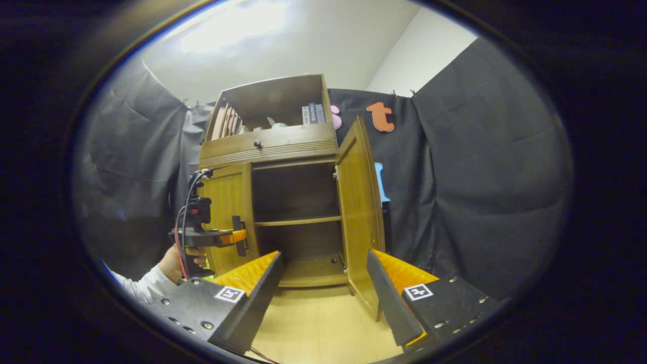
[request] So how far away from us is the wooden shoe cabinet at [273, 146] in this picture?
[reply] The camera sees the wooden shoe cabinet at [273, 146] at a depth of 49.1cm.
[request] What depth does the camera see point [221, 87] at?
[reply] The camera sees point [221, 87] at a depth of 148.9cm.
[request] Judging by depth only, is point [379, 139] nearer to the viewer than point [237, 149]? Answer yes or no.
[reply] No
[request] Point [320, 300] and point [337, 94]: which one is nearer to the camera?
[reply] Depth-wise, of point [320, 300] and point [337, 94], the nearer is point [320, 300].
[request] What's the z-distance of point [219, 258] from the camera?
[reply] Measured from the camera, point [219, 258] is 42.7cm away.
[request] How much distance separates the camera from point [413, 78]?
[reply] The distance from the camera to point [413, 78] is 100.7cm.
